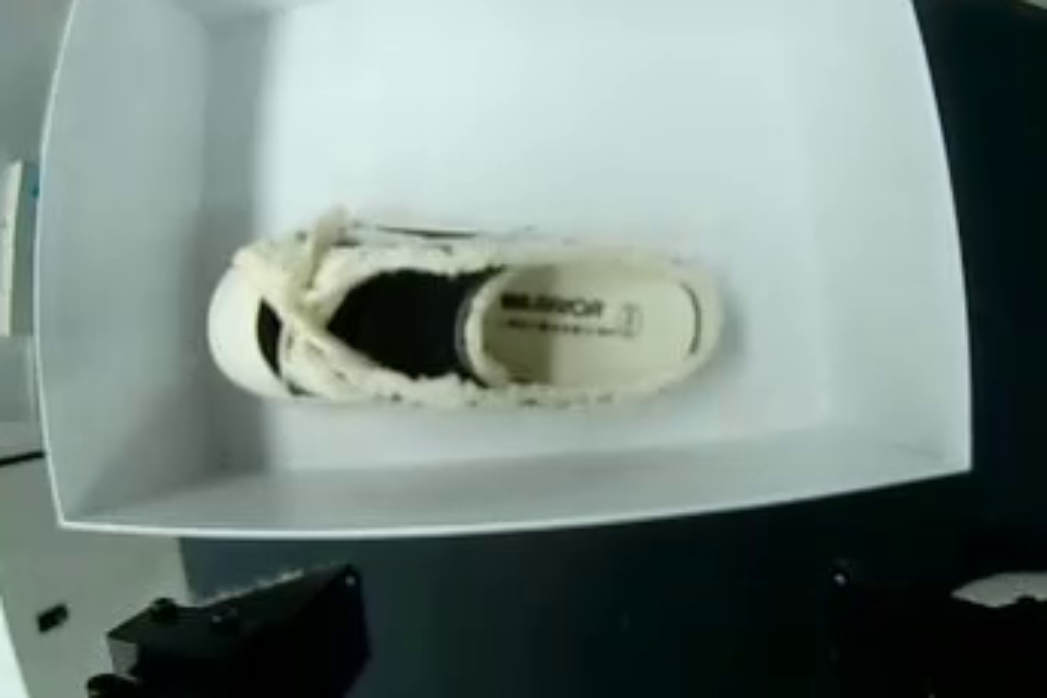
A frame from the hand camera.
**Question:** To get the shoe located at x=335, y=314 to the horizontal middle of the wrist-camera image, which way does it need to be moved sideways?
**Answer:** Right

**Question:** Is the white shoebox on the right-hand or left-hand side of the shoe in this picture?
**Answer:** Right

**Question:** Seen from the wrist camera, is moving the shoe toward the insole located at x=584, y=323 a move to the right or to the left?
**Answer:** Right

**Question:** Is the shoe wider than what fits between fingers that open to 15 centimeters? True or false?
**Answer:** False

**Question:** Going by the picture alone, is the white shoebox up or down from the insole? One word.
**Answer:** Up

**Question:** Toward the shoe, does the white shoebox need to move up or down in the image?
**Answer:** Down

